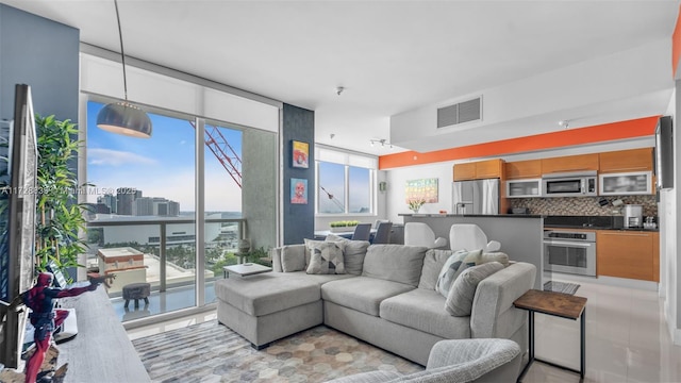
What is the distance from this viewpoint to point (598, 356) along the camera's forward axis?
263 cm

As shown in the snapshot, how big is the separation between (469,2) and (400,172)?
6.52 metres

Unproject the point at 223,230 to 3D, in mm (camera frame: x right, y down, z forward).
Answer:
(-1530, 510, 4250)

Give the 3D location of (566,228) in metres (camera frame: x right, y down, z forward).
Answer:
(3.83, 0.62, 5.48)

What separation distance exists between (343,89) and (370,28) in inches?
56.6

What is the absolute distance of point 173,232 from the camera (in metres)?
3.78

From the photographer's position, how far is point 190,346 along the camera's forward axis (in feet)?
9.27

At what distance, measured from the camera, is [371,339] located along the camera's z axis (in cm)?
275

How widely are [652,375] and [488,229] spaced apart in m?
2.23

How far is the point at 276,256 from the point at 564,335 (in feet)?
9.98

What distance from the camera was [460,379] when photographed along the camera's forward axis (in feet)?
2.47

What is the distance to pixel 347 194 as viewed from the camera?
825 cm

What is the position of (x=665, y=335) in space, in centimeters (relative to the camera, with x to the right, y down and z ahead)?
(304, 135, 303)

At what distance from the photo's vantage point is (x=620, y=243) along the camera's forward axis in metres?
4.92

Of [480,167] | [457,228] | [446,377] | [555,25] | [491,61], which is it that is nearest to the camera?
[446,377]

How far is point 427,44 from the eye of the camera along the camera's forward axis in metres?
3.04

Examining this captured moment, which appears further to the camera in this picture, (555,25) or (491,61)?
(491,61)

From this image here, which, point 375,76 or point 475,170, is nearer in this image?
point 375,76

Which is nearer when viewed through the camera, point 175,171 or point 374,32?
point 374,32

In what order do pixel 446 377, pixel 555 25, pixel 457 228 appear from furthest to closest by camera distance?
pixel 457 228 → pixel 555 25 → pixel 446 377

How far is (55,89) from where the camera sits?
8.82ft

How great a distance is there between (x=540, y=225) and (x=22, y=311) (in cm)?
454

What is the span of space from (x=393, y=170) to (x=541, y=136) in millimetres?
3987
